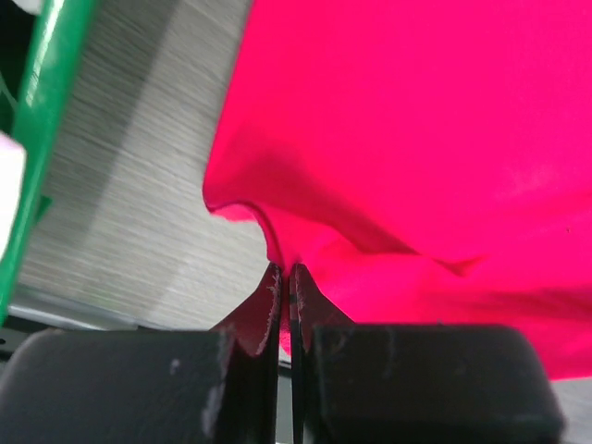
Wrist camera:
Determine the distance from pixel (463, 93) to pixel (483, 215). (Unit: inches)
3.6 inches.

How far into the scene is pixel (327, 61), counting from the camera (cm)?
18.3 centimeters.

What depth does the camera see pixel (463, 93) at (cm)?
20.5 centimeters.

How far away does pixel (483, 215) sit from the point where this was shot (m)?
0.253 meters.

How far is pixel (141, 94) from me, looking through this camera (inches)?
7.1 inches.

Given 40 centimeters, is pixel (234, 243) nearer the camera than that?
Yes.

